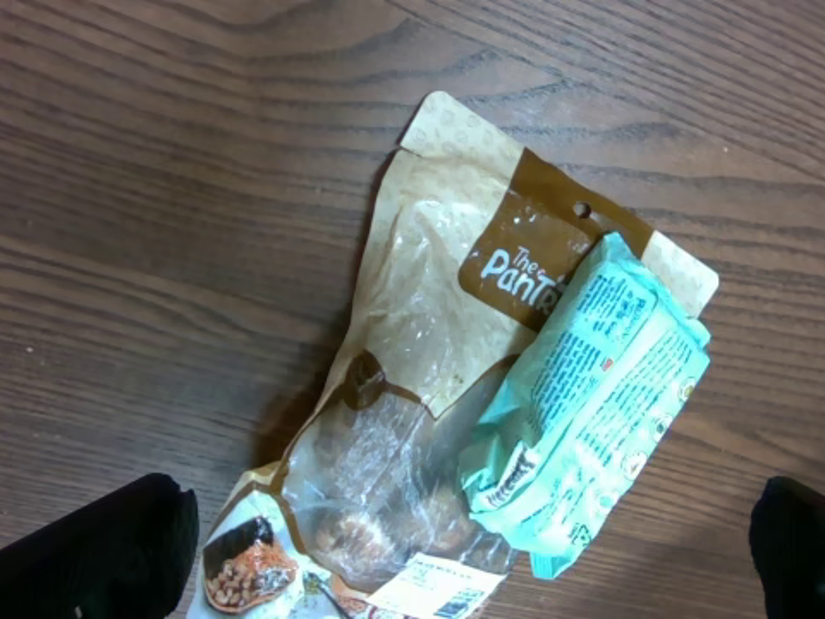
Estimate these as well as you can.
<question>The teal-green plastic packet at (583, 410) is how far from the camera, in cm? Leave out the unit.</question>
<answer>21.4</answer>
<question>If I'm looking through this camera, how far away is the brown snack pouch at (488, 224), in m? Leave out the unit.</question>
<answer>0.214</answer>
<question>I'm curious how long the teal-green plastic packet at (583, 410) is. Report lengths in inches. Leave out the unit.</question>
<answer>4.6</answer>
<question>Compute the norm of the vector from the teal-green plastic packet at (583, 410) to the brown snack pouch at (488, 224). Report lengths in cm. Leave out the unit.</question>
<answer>8.0</answer>
